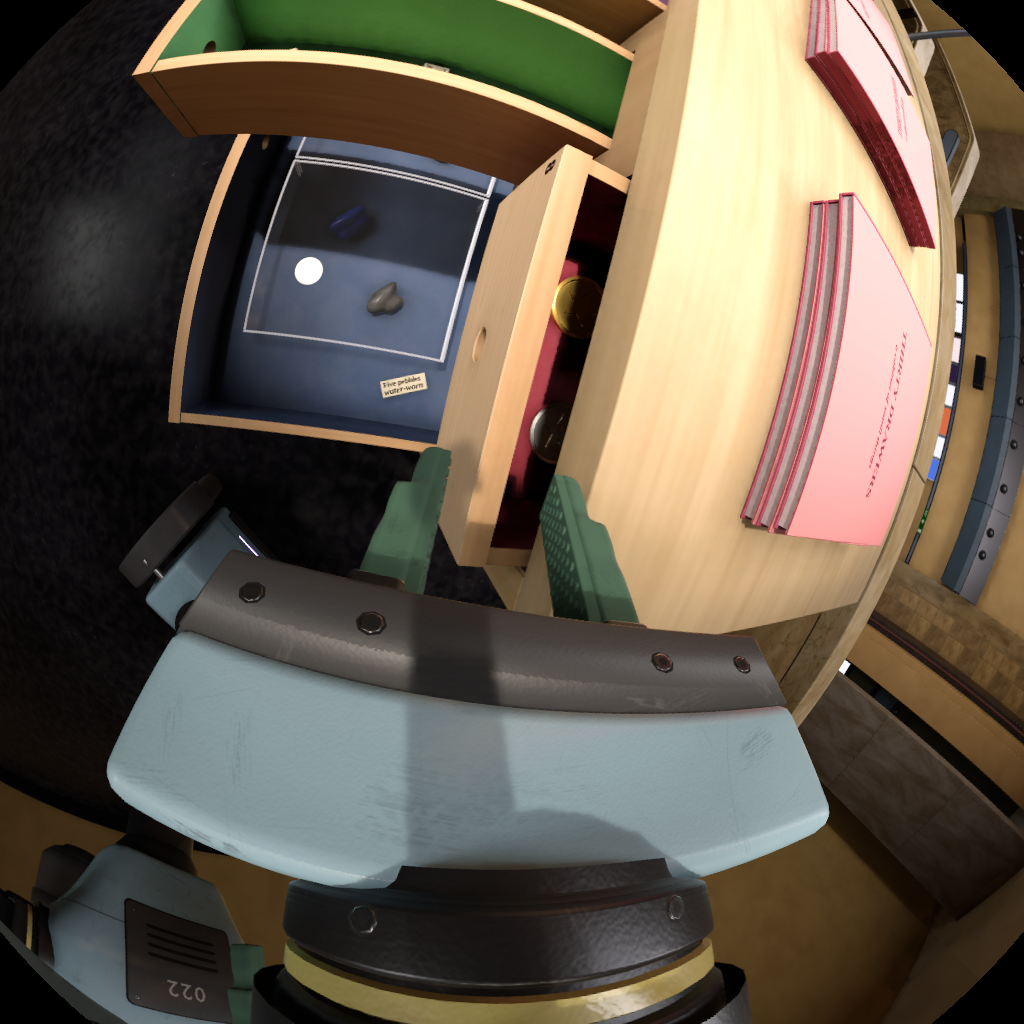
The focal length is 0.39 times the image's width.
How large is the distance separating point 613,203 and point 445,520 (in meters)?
0.219

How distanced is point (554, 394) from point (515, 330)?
0.128 metres

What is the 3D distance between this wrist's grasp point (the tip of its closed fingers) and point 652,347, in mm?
91

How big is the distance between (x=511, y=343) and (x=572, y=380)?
0.133 metres

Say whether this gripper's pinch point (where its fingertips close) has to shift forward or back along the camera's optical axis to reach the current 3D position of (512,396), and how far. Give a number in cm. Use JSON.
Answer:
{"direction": "forward", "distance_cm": 3.4}

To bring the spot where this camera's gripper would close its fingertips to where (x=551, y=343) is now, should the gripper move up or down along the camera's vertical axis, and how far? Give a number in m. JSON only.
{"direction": "up", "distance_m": 0.116}

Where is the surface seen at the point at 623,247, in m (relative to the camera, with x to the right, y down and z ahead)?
(0.055, -0.131, 0.162)

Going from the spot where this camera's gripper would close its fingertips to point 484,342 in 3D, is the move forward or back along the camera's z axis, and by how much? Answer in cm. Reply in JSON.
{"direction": "forward", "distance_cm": 8.0}

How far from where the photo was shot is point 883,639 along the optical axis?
2.675m

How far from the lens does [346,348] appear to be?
1.478ft

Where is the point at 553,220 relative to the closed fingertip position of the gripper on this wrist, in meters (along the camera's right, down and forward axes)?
(0.026, -0.131, 0.005)

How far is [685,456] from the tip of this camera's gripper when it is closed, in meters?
0.101

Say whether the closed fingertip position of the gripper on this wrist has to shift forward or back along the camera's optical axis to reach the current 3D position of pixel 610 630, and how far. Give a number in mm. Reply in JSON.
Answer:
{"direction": "back", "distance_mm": 83}

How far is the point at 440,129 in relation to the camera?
7.25 inches

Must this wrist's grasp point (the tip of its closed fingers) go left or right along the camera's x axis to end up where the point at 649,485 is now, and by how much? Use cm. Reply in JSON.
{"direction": "right", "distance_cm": 7.2}

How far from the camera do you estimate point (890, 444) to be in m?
0.224

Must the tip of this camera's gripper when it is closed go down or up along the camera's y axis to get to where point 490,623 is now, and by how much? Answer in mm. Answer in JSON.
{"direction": "down", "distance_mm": 29}

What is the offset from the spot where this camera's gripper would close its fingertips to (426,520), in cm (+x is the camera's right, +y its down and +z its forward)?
(-1.7, 1.3, -4.8)

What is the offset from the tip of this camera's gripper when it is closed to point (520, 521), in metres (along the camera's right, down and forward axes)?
(0.011, 0.017, 0.117)

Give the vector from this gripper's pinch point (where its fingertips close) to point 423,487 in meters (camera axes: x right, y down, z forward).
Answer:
(-0.021, 0.004, -0.037)
